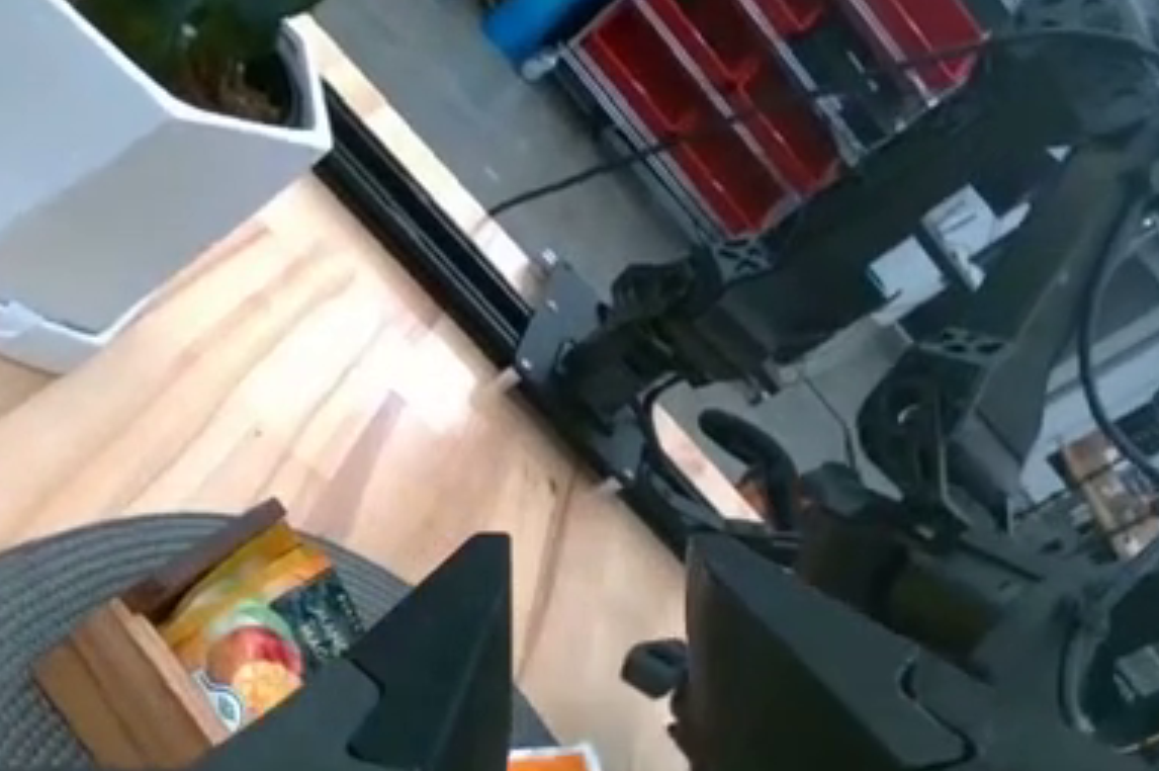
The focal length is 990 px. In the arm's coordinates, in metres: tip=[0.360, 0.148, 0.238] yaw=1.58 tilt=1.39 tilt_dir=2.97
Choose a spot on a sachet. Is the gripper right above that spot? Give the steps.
Sachet: pixel (250, 629)
Going straight down, the gripper lands: below the picture
Error right in the picture ≈ 0.043 m
Error up in the picture ≈ 0.143 m
Picture right, in the arm's axes = (cos(yaw), sin(yaw)) = (cos(1.58), sin(1.58)) = (-0.009, 1.000)
Picture up, in the arm's axes = (-sin(yaw), cos(yaw)) = (-1.000, -0.009)
Move = error right * picture right + error up * picture up = 0.043 * (-0.009, 1.000) + 0.143 * (-1.000, -0.009) = (-0.143, 0.042) m
New position = tip + move = (0.360, 0.148) + (-0.143, 0.042) = (0.217, 0.190) m
Length of the move = sqrt((-0.143)^2 + 0.042^2) = 0.149 m
Lined up (within 0.02 m)? 0.149 >= 0.02, so no
